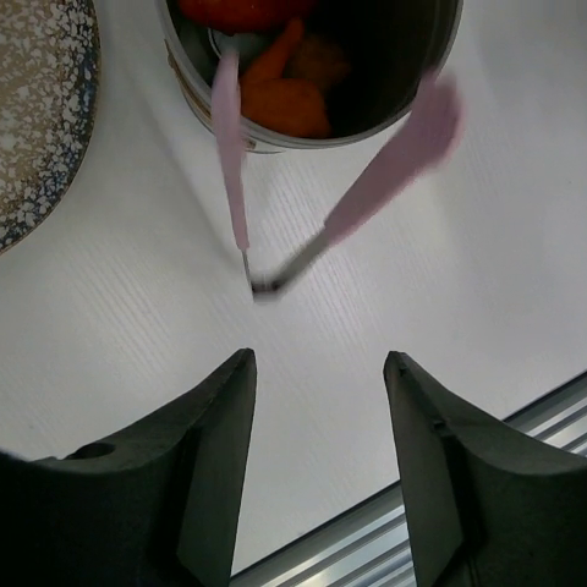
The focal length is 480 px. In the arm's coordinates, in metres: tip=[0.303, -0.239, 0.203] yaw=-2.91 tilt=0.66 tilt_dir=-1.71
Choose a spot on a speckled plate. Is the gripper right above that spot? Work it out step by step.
Speckled plate: at (17, 60)
Where the gripper would land: (251, 257)
Gap right in the picture ≈ -0.125 m
Gap up in the picture ≈ 0.114 m
Picture right, in the arm's axes = (cos(yaw), sin(yaw)) = (cos(-2.91), sin(-2.91)) = (-0.973, -0.230)
Picture up, in the arm's axes = (-sin(yaw), cos(yaw)) = (0.230, -0.973)
Move = gap right × picture right + gap up × picture up = -0.125 × (-0.973, -0.230) + 0.114 × (0.230, -0.973) = (0.148, -0.082) m
New position = tip + move = (0.303, -0.239) + (0.148, -0.082) = (0.451, -0.321) m
Length of the move = √(0.148² + (-0.082)²) = 0.169 m
Lined up (within 0.02 m)? 0.169 ≥ 0.02, so no
